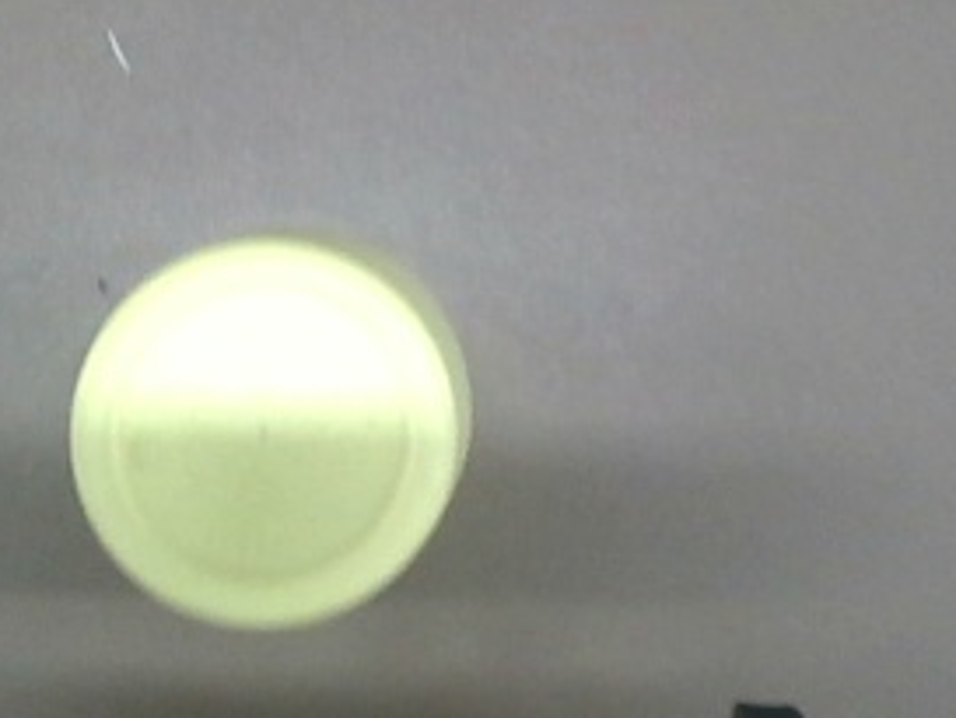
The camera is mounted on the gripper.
Width of the yellow cup please.
Answer: 5.7cm.
So how far away from us is the yellow cup in this picture?
Answer: 19.1cm.
